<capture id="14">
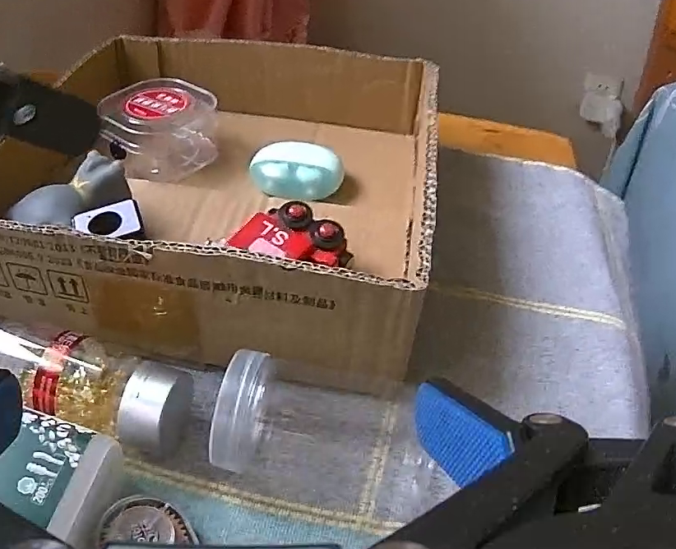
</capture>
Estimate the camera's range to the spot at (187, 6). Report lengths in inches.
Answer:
35.3
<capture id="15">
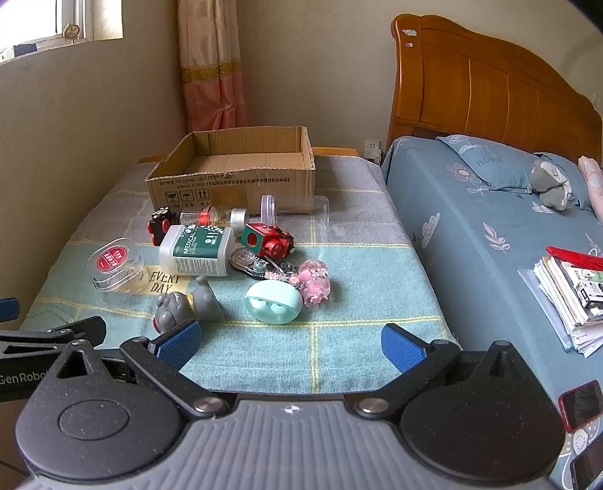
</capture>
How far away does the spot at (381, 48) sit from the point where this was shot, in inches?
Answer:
38.8
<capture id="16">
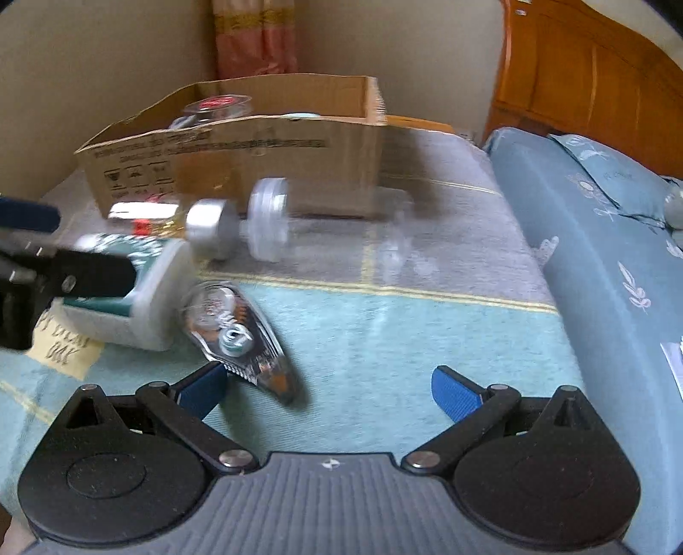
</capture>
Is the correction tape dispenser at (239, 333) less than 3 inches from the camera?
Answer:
nope
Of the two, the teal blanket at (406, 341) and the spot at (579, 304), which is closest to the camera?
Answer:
teal blanket at (406, 341)
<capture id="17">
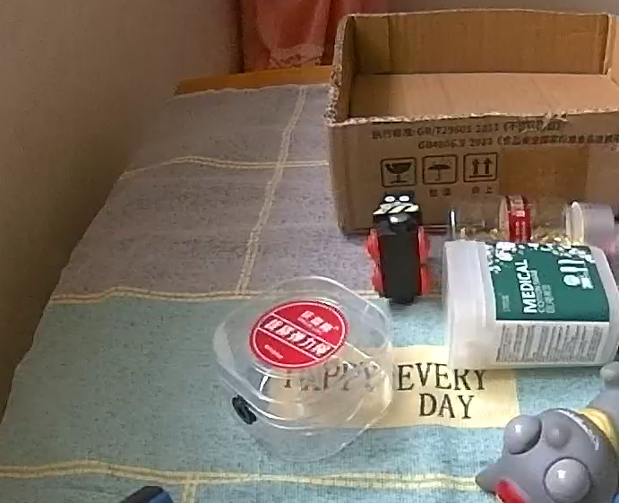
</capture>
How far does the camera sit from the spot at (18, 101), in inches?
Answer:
18.3
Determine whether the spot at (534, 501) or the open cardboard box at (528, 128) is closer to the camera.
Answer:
spot at (534, 501)
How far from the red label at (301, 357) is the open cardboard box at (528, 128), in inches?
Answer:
7.4
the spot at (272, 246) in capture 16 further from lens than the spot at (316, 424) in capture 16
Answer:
yep
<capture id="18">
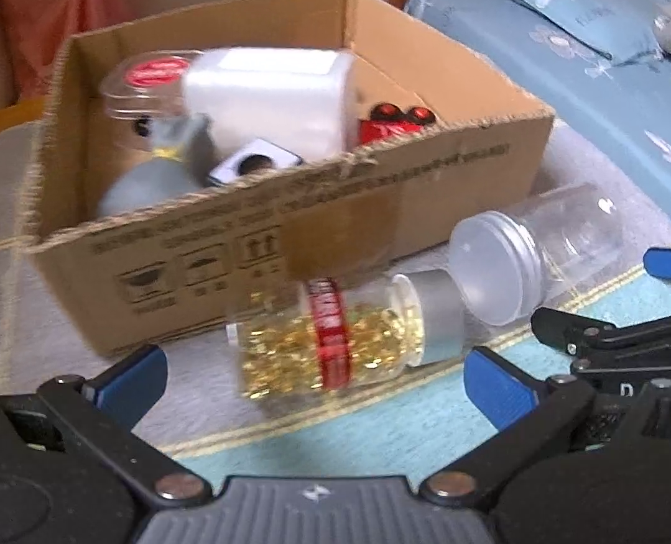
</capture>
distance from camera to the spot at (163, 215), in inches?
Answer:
5.9
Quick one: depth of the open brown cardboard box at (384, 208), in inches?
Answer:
7.9
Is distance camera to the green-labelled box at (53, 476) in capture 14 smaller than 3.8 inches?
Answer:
nope
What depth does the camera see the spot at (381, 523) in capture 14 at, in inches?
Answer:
9.9
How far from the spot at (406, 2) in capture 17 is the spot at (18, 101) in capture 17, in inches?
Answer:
40.2
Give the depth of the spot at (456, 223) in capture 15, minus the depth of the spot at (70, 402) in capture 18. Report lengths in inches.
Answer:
22.1
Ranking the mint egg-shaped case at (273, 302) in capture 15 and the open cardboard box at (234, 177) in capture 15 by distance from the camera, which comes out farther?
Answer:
open cardboard box
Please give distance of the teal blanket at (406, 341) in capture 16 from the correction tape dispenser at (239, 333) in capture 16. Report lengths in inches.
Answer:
3.4
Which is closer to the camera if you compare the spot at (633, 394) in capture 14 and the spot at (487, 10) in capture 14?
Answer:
spot at (633, 394) in capture 14
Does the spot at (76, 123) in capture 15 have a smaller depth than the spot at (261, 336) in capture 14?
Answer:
nope
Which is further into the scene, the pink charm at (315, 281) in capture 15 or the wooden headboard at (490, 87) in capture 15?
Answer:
wooden headboard
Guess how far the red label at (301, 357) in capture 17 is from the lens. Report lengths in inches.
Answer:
11.0
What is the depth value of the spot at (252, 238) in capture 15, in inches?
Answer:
13.3
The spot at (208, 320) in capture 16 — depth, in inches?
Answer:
6.2
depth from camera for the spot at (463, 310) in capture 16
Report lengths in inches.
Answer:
7.2
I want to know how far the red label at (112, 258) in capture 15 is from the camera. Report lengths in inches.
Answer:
11.7
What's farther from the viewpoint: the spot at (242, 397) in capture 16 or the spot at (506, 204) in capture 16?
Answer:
spot at (506, 204) in capture 16
